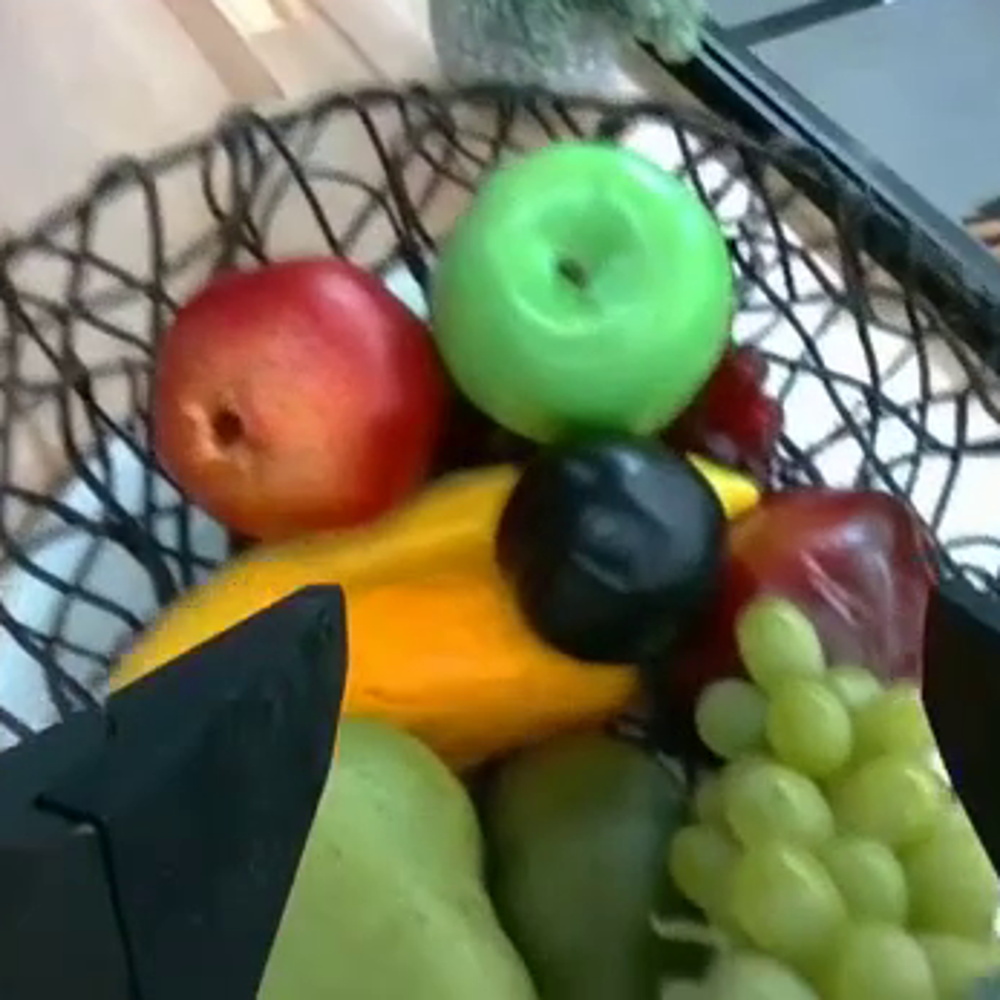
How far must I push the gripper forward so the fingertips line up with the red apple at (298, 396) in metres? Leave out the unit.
0.126

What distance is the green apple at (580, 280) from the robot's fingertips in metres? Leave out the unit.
0.145

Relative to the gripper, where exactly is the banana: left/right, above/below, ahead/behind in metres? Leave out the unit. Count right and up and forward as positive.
[-0.057, -0.067, +0.114]

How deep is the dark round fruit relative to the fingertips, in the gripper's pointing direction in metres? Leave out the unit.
0.102

